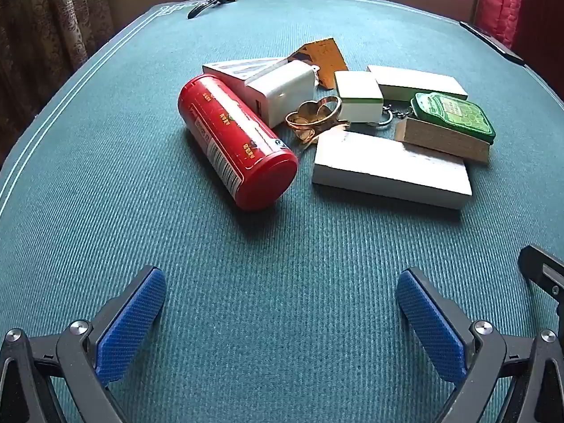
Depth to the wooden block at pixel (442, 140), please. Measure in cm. approx. 13.4 cm
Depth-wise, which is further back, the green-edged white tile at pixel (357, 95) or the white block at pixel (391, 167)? the green-edged white tile
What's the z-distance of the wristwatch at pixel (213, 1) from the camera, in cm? approx. 35.6 cm
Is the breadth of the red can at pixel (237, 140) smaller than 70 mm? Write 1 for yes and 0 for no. 1
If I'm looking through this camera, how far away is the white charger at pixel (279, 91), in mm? approx. 152 mm
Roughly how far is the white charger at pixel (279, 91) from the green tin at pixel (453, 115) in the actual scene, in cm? approx. 11.8 cm
